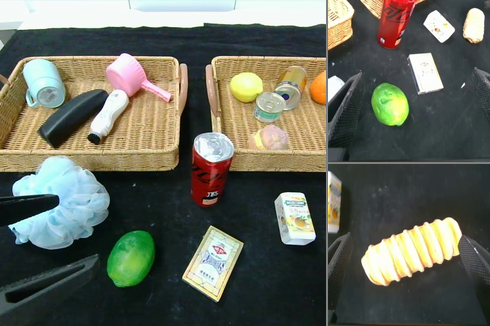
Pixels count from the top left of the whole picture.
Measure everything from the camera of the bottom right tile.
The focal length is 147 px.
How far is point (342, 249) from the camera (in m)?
0.102
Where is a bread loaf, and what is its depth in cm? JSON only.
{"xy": [411, 252], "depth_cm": 19.1}
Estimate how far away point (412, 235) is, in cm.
19.9
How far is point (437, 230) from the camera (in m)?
0.194
